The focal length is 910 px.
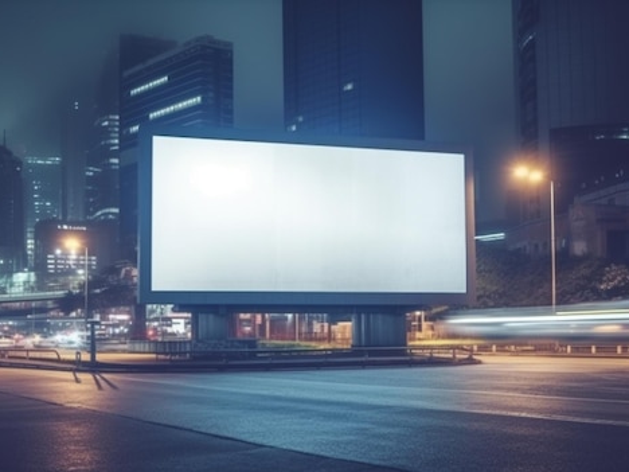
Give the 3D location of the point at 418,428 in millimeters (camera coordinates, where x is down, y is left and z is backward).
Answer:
(3462, -1874, -16448)

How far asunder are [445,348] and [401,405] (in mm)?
33368

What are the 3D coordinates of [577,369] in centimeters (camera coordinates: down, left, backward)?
(548, -1081, -3783)

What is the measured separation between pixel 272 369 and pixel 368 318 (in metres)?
15.0

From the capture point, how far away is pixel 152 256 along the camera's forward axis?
5075 centimetres

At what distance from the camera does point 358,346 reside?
57.1 meters

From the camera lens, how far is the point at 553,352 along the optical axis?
5843 cm

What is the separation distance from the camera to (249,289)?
53.0m

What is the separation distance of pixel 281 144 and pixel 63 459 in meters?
42.0

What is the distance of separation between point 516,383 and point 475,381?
7.94ft

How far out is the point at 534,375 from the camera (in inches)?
1291

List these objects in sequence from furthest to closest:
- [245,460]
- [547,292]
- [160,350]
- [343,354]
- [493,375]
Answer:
[547,292], [160,350], [343,354], [493,375], [245,460]

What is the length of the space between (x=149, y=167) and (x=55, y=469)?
40.5 m

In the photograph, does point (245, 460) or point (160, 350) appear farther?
point (160, 350)

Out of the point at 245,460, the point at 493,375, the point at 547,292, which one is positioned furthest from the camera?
the point at 547,292

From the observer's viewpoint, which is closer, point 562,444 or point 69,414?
point 562,444

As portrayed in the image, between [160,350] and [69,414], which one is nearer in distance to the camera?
[69,414]

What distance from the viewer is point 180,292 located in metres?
51.2

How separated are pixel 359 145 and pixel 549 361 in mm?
16808

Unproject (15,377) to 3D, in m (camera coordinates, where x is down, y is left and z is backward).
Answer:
(5.85, 12.38, -37.26)

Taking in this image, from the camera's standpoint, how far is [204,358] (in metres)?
51.4

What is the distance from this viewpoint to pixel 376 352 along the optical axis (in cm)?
5466

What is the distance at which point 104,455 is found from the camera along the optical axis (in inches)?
531
